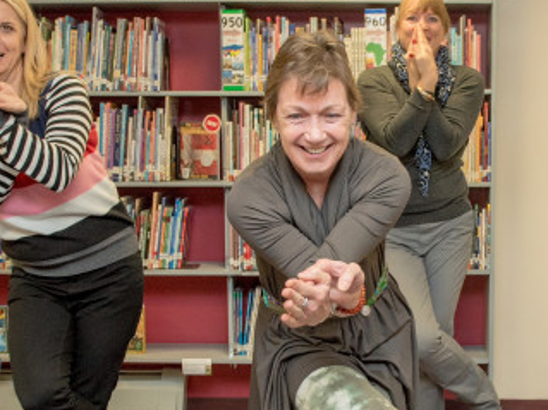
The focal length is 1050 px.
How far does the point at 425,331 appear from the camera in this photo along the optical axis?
3387 millimetres

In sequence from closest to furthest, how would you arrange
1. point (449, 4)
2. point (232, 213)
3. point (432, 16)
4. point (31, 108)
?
point (232, 213)
point (31, 108)
point (432, 16)
point (449, 4)

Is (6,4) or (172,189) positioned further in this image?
(172,189)

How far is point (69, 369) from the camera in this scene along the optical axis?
8.92ft

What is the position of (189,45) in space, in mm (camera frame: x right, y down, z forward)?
(-382, -734, 4975)

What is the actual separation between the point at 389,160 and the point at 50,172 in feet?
2.78

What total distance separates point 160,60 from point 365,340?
2.81 meters

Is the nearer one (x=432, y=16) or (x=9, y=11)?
(x=9, y=11)

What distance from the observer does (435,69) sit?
129 inches

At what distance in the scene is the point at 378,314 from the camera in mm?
2264

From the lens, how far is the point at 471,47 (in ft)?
15.0

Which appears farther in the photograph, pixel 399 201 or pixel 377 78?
pixel 377 78

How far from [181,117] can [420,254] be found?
176 cm

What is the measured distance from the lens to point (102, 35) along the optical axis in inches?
187

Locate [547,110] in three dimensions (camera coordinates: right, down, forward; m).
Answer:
(1.25, -0.43, 4.73)

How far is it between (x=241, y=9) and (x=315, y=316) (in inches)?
116

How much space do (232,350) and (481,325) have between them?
1170 mm

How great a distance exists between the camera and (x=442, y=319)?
3679 mm

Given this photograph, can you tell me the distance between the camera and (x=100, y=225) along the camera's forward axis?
2.77 m

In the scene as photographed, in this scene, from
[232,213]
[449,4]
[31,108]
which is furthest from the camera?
[449,4]

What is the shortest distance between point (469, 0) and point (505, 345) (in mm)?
1566

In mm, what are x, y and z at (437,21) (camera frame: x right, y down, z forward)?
(549, -615, 3529)

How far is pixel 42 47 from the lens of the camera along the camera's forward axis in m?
2.83
